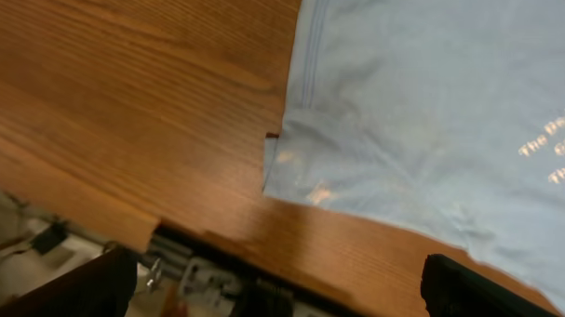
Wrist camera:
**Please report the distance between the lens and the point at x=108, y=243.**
About 38.1 centimeters from the camera.

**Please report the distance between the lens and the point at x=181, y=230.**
About 35.4 centimeters from the camera.

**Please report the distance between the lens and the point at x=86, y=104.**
About 30.4 centimeters from the camera.

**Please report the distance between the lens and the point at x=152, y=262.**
About 35.0 centimeters from the camera.

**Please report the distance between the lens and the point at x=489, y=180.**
About 27.9 centimeters from the camera.

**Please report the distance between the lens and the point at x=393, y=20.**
About 23.8 centimeters from the camera.

